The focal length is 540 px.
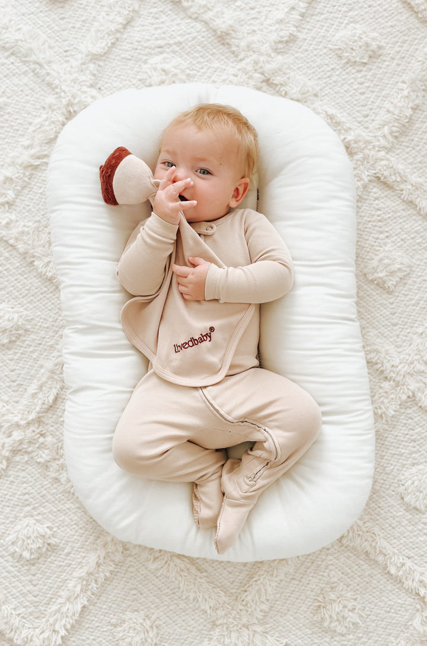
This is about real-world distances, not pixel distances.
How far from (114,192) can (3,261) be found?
0.37m

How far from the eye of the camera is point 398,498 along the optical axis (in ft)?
4.15

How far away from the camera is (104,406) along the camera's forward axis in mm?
1147

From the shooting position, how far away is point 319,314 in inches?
46.1

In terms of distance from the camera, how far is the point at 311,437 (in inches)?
42.9

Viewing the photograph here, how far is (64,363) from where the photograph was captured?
3.88ft

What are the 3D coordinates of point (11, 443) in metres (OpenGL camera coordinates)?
(-0.46, -0.28, -1.25)

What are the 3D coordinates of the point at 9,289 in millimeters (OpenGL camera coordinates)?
(-480, 79, -1281)

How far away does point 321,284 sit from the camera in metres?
1.18

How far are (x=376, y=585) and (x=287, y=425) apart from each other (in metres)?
0.49

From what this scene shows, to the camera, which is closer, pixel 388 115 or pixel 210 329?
pixel 210 329

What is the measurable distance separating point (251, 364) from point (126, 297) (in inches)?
12.2

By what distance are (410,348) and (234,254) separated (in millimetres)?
491

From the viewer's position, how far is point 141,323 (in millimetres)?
1162

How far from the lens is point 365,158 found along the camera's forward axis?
4.30 feet

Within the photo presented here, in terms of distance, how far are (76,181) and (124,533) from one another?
2.47 ft

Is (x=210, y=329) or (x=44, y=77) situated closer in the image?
(x=210, y=329)

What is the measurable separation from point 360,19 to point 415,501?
1.16 meters

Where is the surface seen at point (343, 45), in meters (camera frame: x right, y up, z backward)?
(0.32, 0.68, -1.33)

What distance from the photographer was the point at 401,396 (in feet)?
4.18
